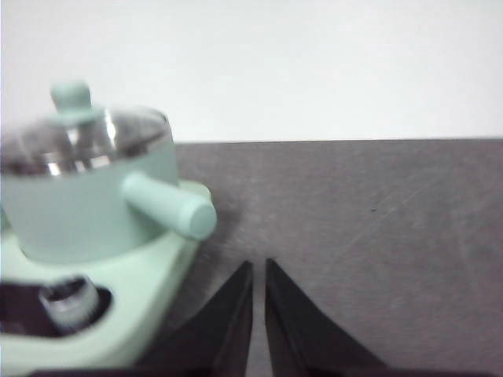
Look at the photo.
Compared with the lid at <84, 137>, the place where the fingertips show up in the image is lower.
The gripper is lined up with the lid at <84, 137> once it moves 150 mm to the left and 1 mm up.
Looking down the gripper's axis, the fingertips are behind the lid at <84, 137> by 199 mm.
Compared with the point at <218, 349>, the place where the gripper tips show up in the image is higher.
